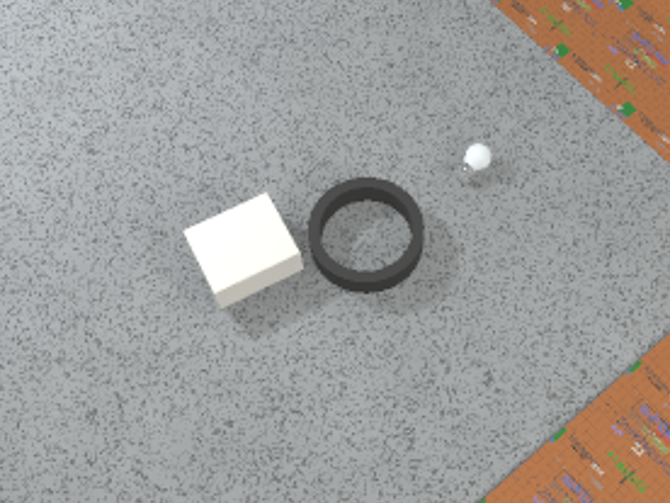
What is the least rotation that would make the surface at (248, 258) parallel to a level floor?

1 deg

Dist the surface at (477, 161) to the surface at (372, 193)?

9.3 centimetres

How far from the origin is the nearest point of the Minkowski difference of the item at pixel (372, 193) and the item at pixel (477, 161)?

4.7 centimetres

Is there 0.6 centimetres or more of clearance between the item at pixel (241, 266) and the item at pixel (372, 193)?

yes

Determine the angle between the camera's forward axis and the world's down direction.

25 deg

